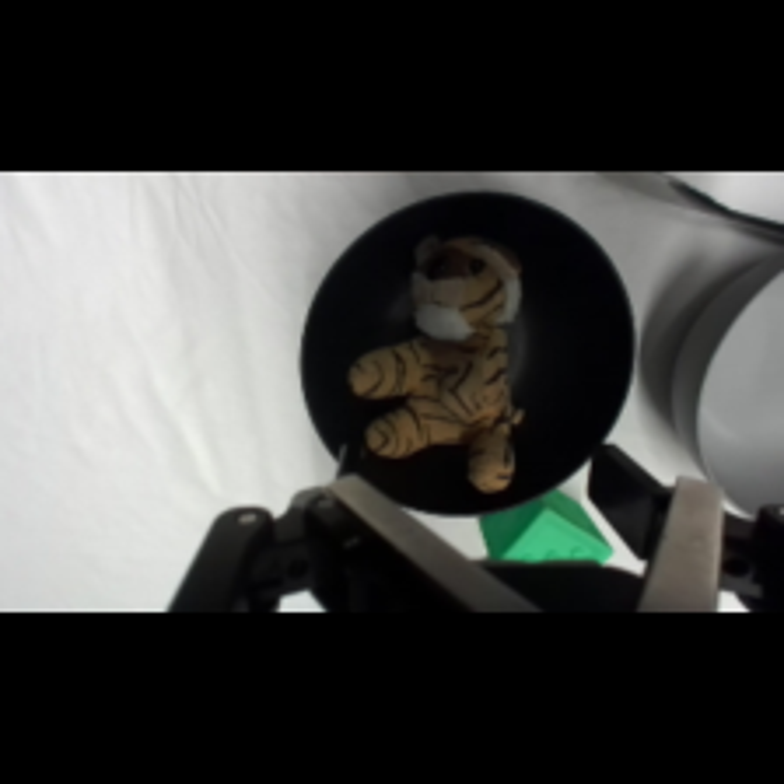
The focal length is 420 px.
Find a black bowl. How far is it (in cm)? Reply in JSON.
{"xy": [572, 334], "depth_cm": 25.1}
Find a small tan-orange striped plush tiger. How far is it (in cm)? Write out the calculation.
Position in the image: (453, 383)
Edges: (435, 239), (435, 442)
Span in the image = 442 - 239 = 203 px
True span: about 11.1 cm
Depth = focal length * true span / span in the image = 420 * 11.1 / 203 = 23.0 cm
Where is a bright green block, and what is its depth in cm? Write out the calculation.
Position in the image: (554, 526)
Edges: (484, 528), (593, 528)
Span in the image = 593 - 484 = 109 px
True span: about 6.9 cm
Depth = focal length * true span / span in the image = 420 * 6.9 / 109 = 26.6 cm
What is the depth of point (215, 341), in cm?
28.0
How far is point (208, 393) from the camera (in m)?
0.290
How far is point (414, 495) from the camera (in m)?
0.248
